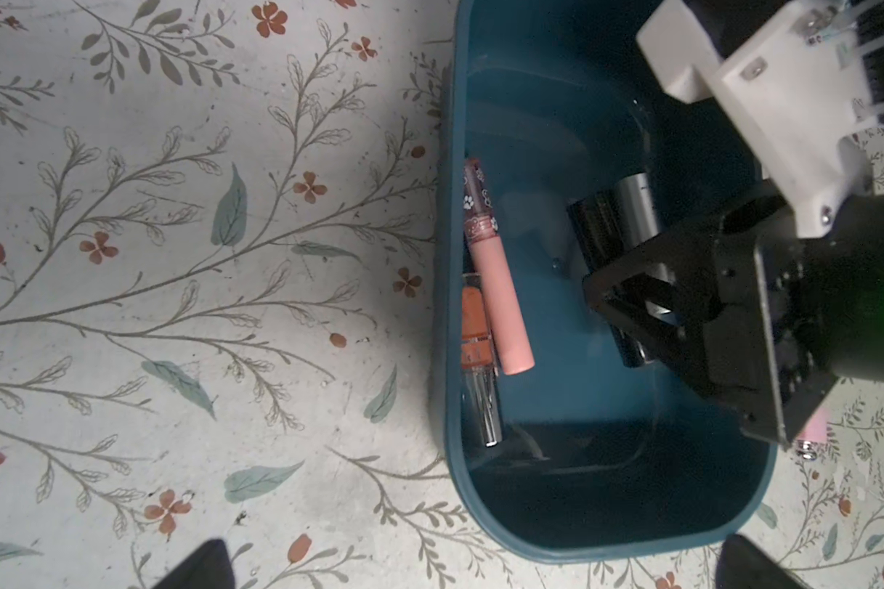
Question: is the gripper right of the shallow teal plastic storage box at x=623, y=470
Return a boolean.
Answer: False

Question: distance from camera to the shallow teal plastic storage box? A rough figure will do.
Answer: ~26 centimetres.

